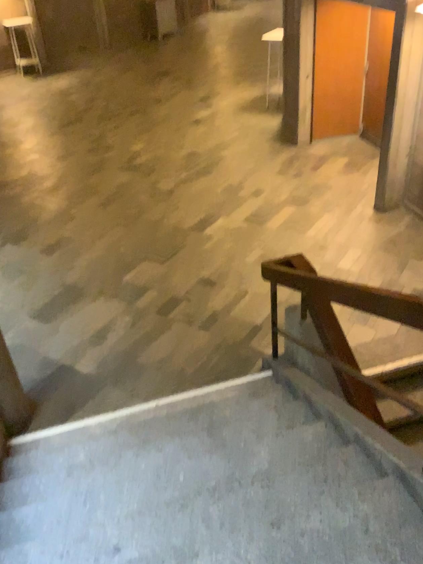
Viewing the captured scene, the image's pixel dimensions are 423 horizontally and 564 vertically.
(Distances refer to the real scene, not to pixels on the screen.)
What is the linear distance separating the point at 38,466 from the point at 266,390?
1572mm

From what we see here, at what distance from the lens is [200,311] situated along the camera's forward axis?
4983mm

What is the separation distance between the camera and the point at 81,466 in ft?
10.2

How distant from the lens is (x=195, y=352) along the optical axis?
4.51 m

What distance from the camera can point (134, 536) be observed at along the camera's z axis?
91.9 inches

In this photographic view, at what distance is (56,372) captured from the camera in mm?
4462

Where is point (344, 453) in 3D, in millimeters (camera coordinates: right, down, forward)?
(678, 874, 2715)

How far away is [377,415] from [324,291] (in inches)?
41.9

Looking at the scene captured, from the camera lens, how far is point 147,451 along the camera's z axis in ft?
10.4

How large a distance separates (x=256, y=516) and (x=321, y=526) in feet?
0.98

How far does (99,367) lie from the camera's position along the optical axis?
447 centimetres

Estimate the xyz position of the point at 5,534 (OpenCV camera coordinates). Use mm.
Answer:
(-972, 1195, 2541)

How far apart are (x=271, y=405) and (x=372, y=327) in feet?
5.44

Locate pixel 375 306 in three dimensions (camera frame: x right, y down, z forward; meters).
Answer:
(0.72, 0.11, 2.35)

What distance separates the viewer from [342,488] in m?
2.40

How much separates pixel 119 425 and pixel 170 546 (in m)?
1.50

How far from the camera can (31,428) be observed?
3.82m

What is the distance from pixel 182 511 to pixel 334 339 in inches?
53.4
